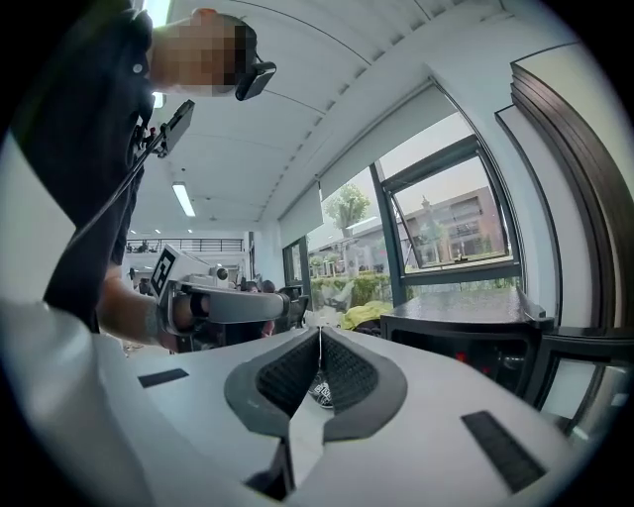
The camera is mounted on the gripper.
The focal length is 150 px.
Of the surface at 349,143 and the surface at 270,221, the one in front from the camera's view is the surface at 349,143.
A string stretched from the surface at 349,143 to the surface at 270,221 would measure 8.0 feet.
From where the picture was taken, the surface at 225,126 is about 3.9 feet away.
Seen from the camera, of the surface at 386,203 and the surface at 348,152 the further one is the surface at 348,152.
The surface at 333,158 lies at a distance from the surface at 386,203 of about 3.2 feet.
The camera is separated from the surface at 333,158 by 5.5 feet.
